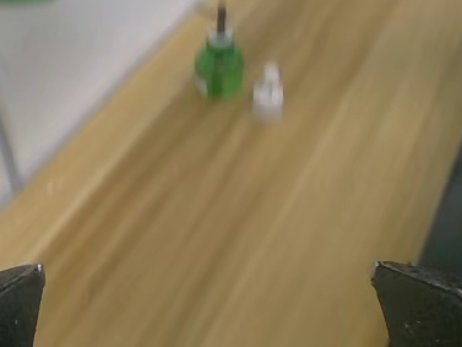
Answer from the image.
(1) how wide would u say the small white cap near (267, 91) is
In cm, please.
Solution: It measures about 2.8 cm.
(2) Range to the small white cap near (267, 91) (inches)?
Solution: It's about 17.5 in away.
